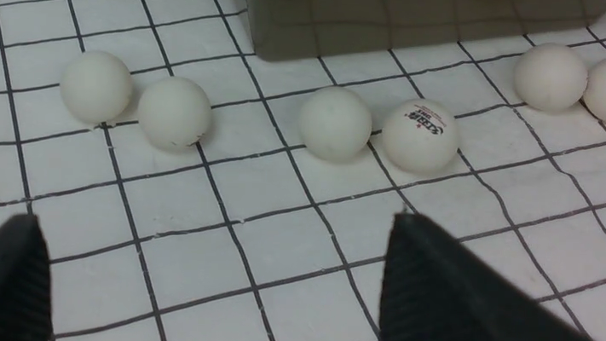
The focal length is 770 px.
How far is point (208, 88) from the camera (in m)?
0.47
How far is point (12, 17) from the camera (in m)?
0.50
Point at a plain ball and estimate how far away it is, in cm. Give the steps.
Position in the image: (336, 115)
Edges: (308, 98), (360, 149)
Apparent size = √((360 - 308)² + (149 - 98)²) = 73 px
Actual size ≈ 3.9 cm
Distance from the camera = focal length × actual size / apparent size = 770 × 3.9 / 73 = 41.1 cm
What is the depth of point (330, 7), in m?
0.44
